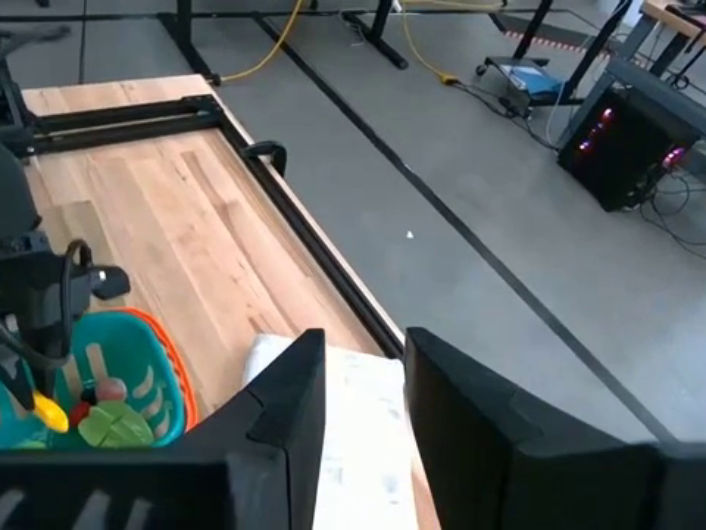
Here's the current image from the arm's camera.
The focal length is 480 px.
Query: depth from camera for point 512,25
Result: Maybe 452.5 centimeters.
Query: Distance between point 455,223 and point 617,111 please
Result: 126.6 centimeters or so.
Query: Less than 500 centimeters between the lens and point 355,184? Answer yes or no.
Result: Yes
